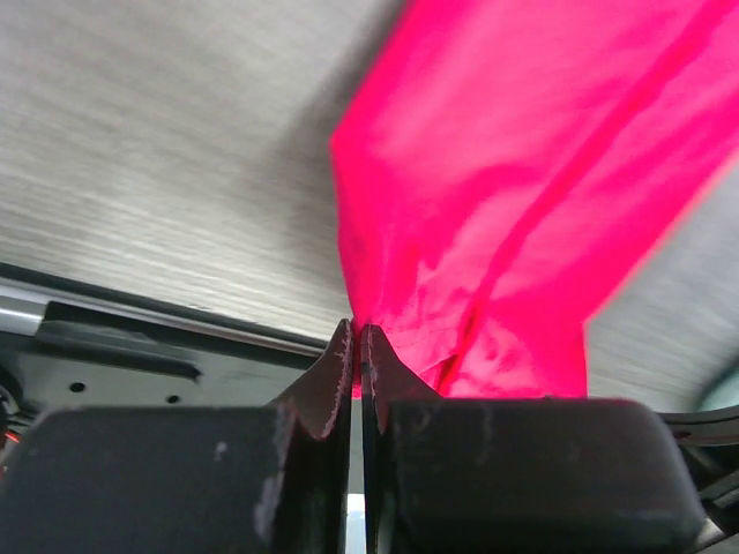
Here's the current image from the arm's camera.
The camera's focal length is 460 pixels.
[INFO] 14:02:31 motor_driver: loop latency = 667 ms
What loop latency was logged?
The logged loop latency was 667 ms.

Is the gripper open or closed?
The gripper is closed, or very nearly so.

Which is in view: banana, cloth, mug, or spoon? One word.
Cloth

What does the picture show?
A dark gripper is at the edge of a bright pinkish-red cloth lying on a grey surface.

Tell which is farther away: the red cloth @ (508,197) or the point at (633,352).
the point at (633,352)

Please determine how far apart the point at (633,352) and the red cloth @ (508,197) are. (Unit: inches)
8.8 inches

